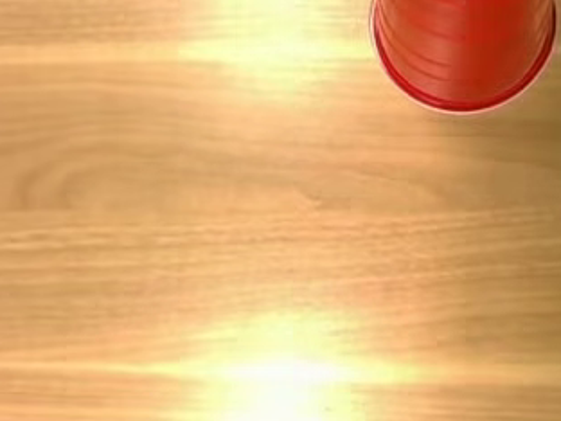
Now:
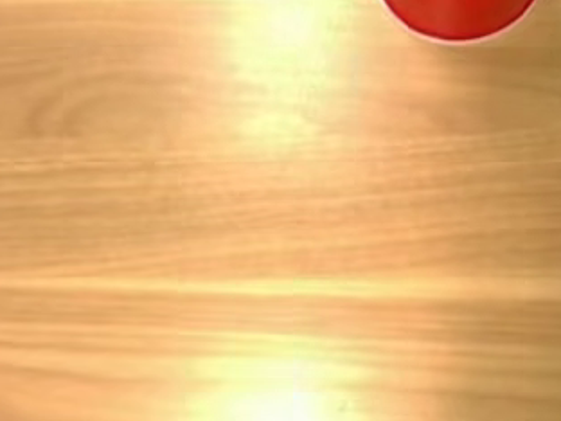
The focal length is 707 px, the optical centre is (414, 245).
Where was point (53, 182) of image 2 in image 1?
[46, 260]
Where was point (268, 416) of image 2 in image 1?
out of view
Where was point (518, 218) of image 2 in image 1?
[522, 300]
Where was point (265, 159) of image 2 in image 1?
[263, 237]
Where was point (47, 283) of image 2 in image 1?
[46, 365]
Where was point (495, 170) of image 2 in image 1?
[499, 249]
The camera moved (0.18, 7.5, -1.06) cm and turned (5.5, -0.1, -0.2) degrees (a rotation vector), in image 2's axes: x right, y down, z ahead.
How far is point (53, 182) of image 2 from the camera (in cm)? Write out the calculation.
Same point in image 1: (46, 260)
Lens distortion: small
With the camera's turn undone = (46, 260) rotated by (-5.5, 0.1, 0.2) degrees = (45, 327)
Disparity in y = 327 - 182 = 145 px
Pixels from centre = 327 - 245 = 82 px
Depth = (focal length × move down - pixels from centre × move ahead) / disparity = (707 × 7.5 - 82 × (-1.06)) / 145 = (5302.5 - (-86.92)) / 145 = 5389.42 / 145 = 37.2 cm
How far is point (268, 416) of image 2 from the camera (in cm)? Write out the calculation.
Same point in image 1: out of view, so can't triangulate
Estimated depth ≈ 34.5 cm
